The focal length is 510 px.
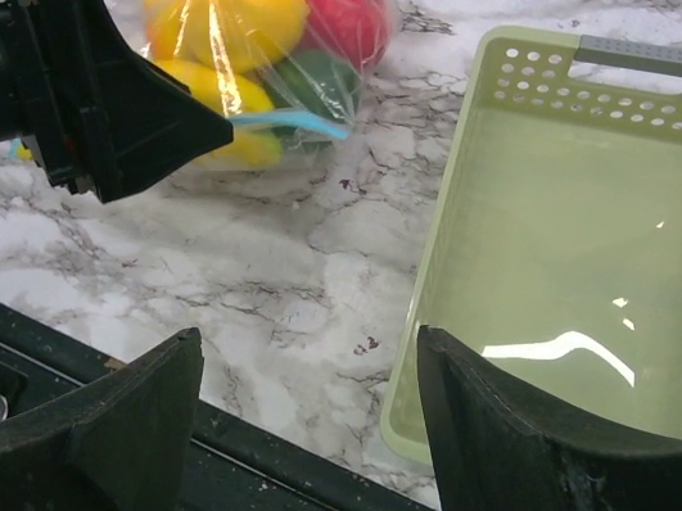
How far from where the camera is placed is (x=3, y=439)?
6.9 centimetres

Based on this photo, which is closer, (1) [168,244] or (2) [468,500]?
(2) [468,500]

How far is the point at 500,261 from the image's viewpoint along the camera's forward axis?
1.281 ft

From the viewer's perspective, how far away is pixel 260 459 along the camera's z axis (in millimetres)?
375

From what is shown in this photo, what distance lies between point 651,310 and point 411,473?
0.693 feet

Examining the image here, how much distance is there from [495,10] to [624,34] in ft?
0.363

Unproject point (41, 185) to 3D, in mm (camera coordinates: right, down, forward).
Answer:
(-282, -66, 468)

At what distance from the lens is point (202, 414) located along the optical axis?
390 millimetres

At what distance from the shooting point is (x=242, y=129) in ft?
1.044

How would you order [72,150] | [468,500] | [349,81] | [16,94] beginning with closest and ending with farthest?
1. [468,500]
2. [16,94]
3. [72,150]
4. [349,81]

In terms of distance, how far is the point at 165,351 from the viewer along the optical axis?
0.396ft

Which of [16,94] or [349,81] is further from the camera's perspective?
[349,81]

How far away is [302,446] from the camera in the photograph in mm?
372

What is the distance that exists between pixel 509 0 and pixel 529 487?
0.489 m

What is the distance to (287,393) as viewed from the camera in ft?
1.261

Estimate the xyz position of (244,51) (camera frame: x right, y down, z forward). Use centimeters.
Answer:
(-6.0, -12.7, 31.8)

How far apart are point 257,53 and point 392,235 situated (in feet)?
0.562

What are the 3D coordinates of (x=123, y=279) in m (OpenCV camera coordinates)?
(-0.187, 0.021, 0.430)

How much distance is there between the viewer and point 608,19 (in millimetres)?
443

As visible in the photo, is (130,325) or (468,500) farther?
(130,325)

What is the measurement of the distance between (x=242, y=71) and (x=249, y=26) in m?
0.027

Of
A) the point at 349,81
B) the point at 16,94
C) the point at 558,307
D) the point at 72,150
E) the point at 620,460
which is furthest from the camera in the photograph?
the point at 558,307

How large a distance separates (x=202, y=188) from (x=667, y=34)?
1.368ft
